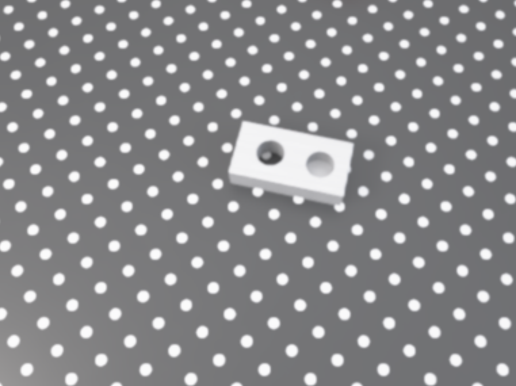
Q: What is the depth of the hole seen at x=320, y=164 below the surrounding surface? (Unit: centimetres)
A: 1.2 centimetres
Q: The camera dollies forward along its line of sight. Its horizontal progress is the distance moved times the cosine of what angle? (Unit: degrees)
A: 68°
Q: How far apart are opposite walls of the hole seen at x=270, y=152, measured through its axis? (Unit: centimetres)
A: 1.7 centimetres
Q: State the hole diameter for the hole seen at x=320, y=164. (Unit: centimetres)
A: 1.7 centimetres
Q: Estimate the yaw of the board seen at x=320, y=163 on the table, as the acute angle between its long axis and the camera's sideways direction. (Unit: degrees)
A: 14°
